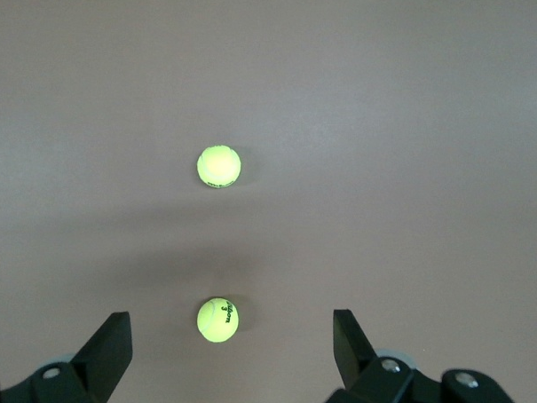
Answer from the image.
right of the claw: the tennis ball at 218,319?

no

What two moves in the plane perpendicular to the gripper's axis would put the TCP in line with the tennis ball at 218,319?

left by 4.3 cm, down by 18.3 cm

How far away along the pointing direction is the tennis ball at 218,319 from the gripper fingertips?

about 35.6 cm

